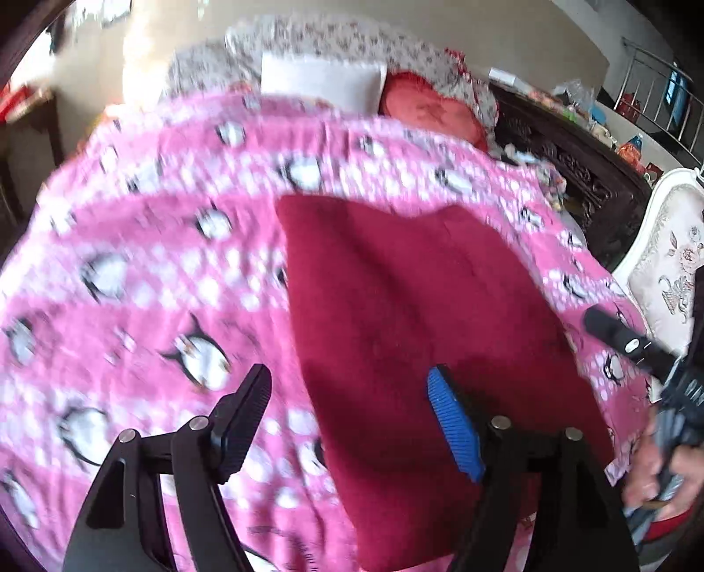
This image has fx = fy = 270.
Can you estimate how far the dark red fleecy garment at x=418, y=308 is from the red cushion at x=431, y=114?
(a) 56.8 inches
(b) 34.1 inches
(b)
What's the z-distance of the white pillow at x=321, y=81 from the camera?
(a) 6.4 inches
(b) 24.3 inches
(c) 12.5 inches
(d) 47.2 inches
(b)
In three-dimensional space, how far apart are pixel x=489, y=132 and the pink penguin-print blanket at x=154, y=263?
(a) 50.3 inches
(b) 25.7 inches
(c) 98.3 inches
(a)
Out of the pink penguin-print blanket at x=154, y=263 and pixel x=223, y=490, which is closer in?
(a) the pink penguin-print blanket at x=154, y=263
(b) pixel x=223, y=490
(b)
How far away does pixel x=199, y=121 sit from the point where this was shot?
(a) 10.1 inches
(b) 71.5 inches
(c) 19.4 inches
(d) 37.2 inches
(a)
